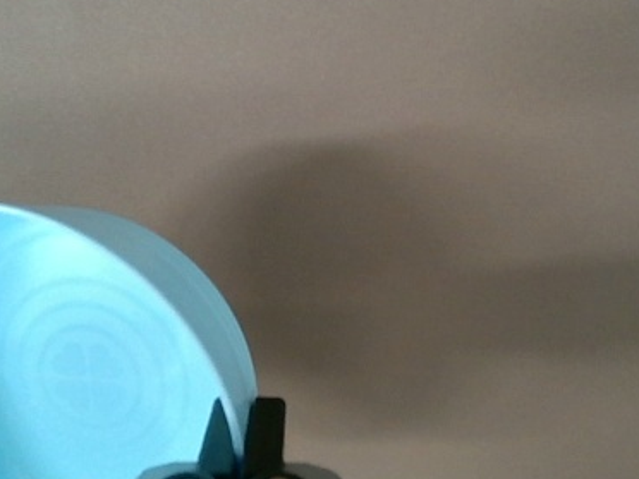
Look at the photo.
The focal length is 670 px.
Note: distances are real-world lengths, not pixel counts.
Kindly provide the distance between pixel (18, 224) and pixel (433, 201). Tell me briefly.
It comes to 133 mm.

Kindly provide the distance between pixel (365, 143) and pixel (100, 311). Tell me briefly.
It comes to 104 mm.

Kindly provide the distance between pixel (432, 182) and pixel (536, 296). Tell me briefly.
It comes to 55 mm.

